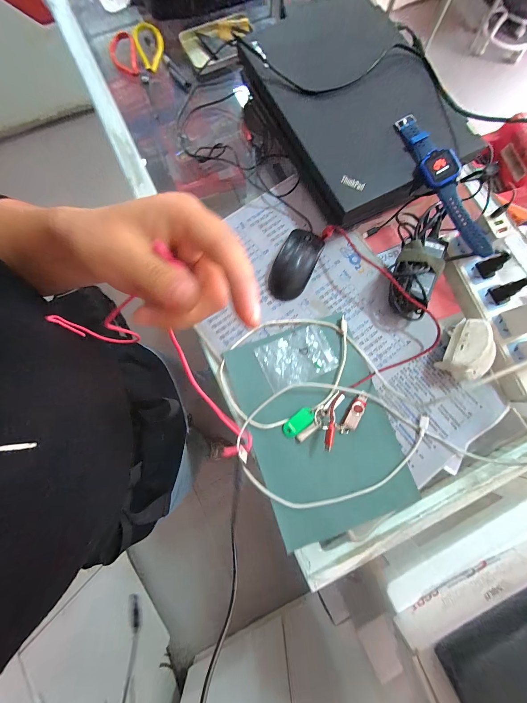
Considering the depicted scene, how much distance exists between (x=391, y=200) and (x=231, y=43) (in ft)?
1.314

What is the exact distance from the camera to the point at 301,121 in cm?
37.2

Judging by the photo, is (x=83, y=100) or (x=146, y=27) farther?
(x=83, y=100)

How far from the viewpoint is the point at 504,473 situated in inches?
13.61

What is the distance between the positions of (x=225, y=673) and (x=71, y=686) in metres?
0.501

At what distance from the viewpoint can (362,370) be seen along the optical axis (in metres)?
0.361

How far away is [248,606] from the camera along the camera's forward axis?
3.563 ft

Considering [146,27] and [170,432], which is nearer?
[170,432]

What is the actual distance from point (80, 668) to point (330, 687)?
739 millimetres

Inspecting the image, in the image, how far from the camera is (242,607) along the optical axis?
108.9 cm

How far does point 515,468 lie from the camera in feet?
1.141

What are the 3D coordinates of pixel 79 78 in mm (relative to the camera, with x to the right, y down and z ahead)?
(-907, -1344, 1248)

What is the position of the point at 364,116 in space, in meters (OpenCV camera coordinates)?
(0.147, -0.341, 0.368)

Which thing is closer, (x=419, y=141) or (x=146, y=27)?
(x=419, y=141)

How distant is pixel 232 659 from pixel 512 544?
1.170m

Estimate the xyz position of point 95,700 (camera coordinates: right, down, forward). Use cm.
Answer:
(-47.0, 97.8, 71.0)

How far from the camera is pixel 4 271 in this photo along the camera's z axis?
20.5 centimetres

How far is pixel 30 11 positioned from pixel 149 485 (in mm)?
1951

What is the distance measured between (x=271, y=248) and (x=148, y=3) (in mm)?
543

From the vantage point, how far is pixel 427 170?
333 millimetres

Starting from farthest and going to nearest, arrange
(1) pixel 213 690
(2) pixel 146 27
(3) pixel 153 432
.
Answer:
1. (1) pixel 213 690
2. (2) pixel 146 27
3. (3) pixel 153 432

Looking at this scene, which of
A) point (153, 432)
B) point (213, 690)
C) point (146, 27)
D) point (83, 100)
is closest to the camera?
point (153, 432)

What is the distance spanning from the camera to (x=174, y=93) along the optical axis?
0.567 metres
